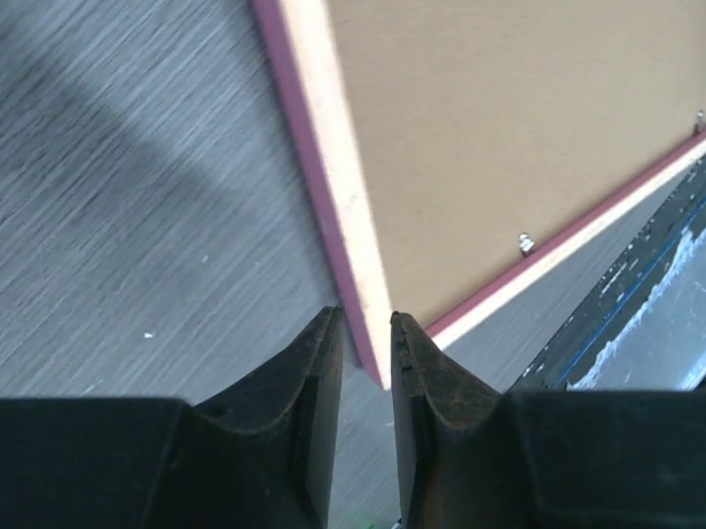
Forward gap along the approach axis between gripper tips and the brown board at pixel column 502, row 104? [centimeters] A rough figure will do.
approximately 13 cm
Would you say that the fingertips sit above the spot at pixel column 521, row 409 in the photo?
yes
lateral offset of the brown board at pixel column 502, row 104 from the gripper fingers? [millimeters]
right 66 mm
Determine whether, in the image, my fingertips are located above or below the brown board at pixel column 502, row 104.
below
